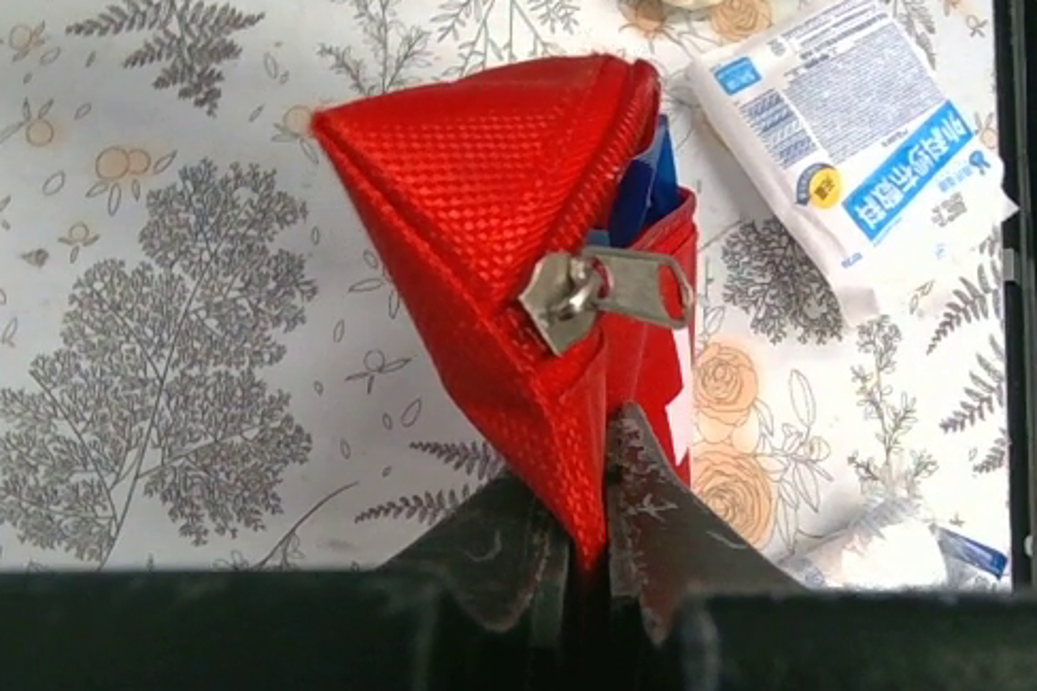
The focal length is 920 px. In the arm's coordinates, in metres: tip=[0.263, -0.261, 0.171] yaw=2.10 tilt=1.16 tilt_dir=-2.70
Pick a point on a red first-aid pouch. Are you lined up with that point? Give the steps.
Red first-aid pouch: at (479, 160)
Going straight down, the gripper lands at: (499, 495)
Error right in the picture: about -0.024 m
Error up in the picture: about 0.016 m
Picture right, in the arm's axes = (cos(yaw), sin(yaw)) = (cos(2.10), sin(2.10)) = (-0.505, 0.863)
Picture up, in the arm's axes = (-sin(yaw), cos(yaw)) = (-0.863, -0.505)
Move = error right * picture right + error up * picture up = -0.024 * (-0.505, 0.863) + 0.016 * (-0.863, -0.505) = (-0.002, -0.029) m
Goal = tip + move = (0.263, -0.261) + (-0.002, -0.029) = (0.261, -0.290) m
Distance to move = sqrt((-0.002)^2 + (-0.029)^2) = 0.029 m
Lined up (within 0.02 m)? 0.029 >= 0.02, so no
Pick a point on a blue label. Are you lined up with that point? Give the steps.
Blue label: at (936, 141)
Going straight down, the gripper lands at: (499, 495)
Error right in the picture: about 0.158 m
Error up in the picture: about 0.133 m
Picture right, in the arm's axes = (cos(yaw), sin(yaw)) = (cos(2.10), sin(2.10)) = (-0.505, 0.863)
Picture up, in the arm's axes = (-sin(yaw), cos(yaw)) = (-0.863, -0.505)
Move = error right * picture right + error up * picture up = 0.158 * (-0.505, 0.863) + 0.133 * (-0.863, -0.505) = (-0.195, 0.069) m
Goal = tip + move = (0.263, -0.261) + (-0.195, 0.069) = (0.068, -0.192) m
Distance to move = sqrt((-0.195)^2 + 0.069^2) = 0.207 m
Lined up (within 0.02 m)? 0.207 >= 0.02, so no
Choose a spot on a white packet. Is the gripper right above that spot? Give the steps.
White packet: at (874, 171)
Going straight down, the gripper lands at: (499, 495)
Error right in the picture: about 0.130 m
Error up in the picture: about 0.117 m
Picture right, in the arm's axes = (cos(yaw), sin(yaw)) = (cos(2.10), sin(2.10)) = (-0.505, 0.863)
Picture up, in the arm's axes = (-sin(yaw), cos(yaw)) = (-0.863, -0.505)
Move = error right * picture right + error up * picture up = 0.130 * (-0.505, 0.863) + 0.117 * (-0.863, -0.505) = (-0.167, 0.053) m
Goal = tip + move = (0.263, -0.261) + (-0.167, 0.053) = (0.096, -0.208) m
Distance to move = sqrt((-0.167)^2 + 0.053^2) = 0.175 m
Lined up (within 0.02 m)? 0.175 >= 0.02, so no
